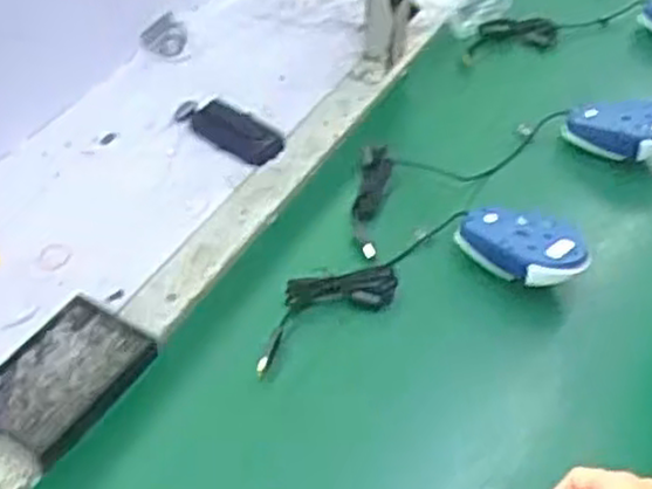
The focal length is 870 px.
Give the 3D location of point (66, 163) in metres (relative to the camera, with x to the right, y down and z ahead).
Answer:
(-0.264, -0.083, 0.867)

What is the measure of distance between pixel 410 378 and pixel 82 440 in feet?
0.883

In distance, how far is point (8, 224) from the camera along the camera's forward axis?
2.621ft

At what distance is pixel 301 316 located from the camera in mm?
751

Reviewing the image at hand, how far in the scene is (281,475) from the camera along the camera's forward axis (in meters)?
0.672

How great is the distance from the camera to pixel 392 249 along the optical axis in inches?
31.99

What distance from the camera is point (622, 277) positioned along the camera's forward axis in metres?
0.798

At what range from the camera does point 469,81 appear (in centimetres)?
98.8

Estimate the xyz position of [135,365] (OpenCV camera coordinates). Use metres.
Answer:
(-0.155, 0.099, 0.699)

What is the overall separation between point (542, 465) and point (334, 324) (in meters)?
0.204

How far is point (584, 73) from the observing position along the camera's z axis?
1.035 metres

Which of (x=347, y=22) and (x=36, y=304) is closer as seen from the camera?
(x=36, y=304)

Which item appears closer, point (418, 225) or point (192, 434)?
point (192, 434)

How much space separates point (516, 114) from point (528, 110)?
17 millimetres

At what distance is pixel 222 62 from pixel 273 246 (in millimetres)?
308

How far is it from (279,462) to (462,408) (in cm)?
15.5

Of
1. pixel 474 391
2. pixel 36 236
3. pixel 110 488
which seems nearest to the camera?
pixel 110 488

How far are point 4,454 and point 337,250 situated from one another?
0.338 m

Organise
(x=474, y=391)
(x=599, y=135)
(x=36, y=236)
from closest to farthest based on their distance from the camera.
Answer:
(x=474, y=391) → (x=36, y=236) → (x=599, y=135)

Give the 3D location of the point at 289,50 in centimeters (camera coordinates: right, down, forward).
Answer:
(-4.3, -22.8, 101.8)

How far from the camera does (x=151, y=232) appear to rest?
828 mm

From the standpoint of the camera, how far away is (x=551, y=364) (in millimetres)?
744

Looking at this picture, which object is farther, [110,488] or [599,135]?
[599,135]
